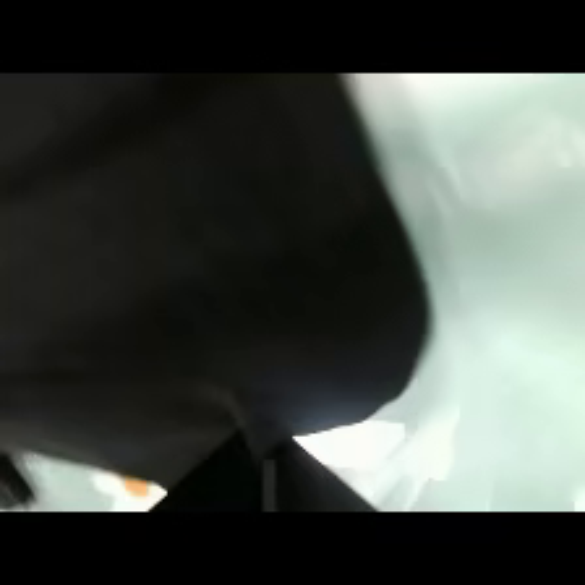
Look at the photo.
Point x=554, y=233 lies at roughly 0.154 m from the camera.
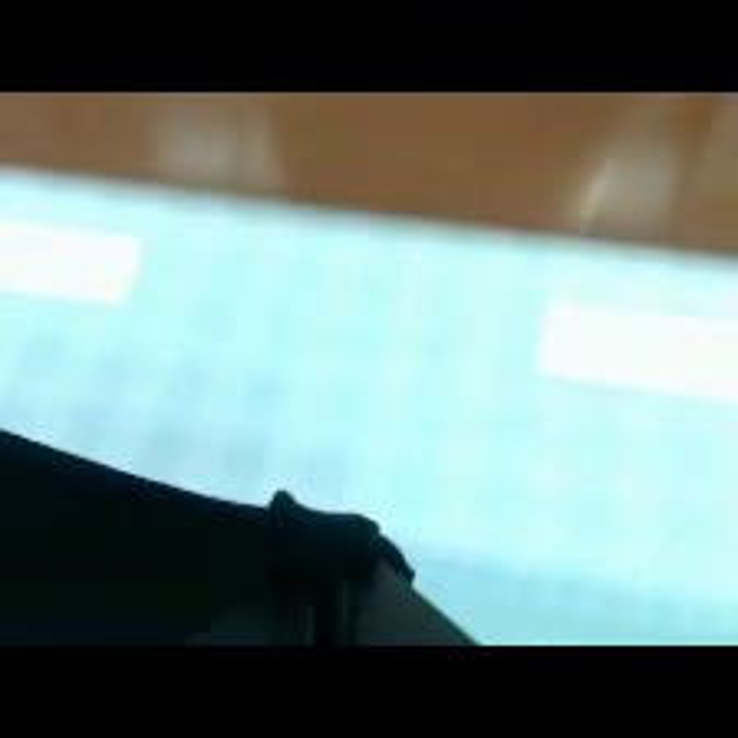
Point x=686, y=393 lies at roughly 0.737 m from the camera.
